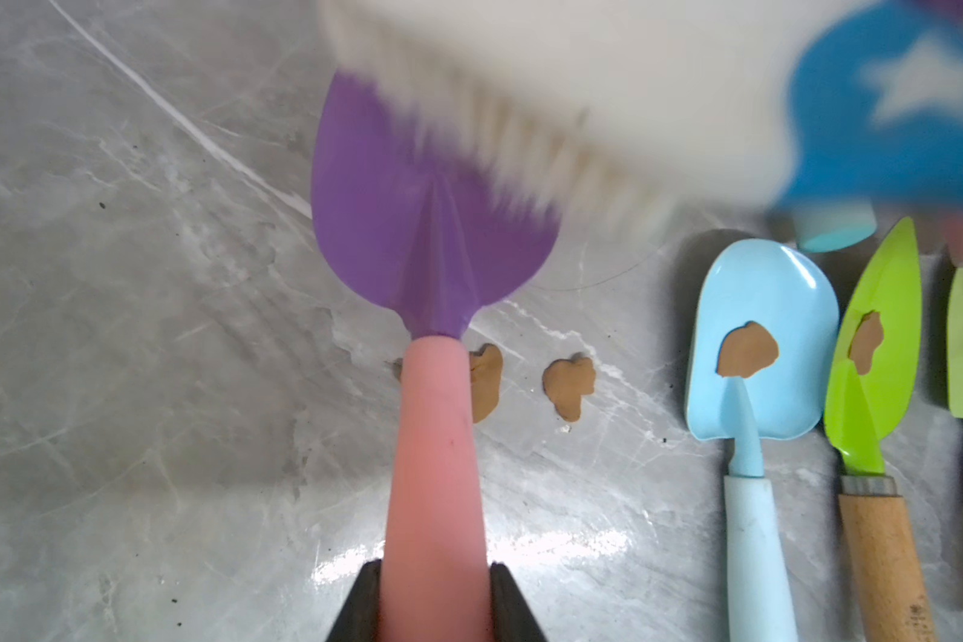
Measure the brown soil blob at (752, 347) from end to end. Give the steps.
True span ≈ 2.9 cm
Opposite edges: (717, 366), (772, 337)
Span in the image = sqrt((772 - 717)^2 + (366 - 337)^2) = 62 px
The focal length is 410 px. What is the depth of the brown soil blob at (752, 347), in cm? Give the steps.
Distance from the camera = focal length * true span / span in the image = 410 * 2.9 / 62 = 19.2 cm
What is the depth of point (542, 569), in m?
0.18
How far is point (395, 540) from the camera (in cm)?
7.7
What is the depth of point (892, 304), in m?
0.20
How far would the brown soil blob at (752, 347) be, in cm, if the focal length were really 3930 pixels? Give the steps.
Distance from the camera = focal length * true span / span in the image = 3930 * 2.9 / 62 = 183.8 cm
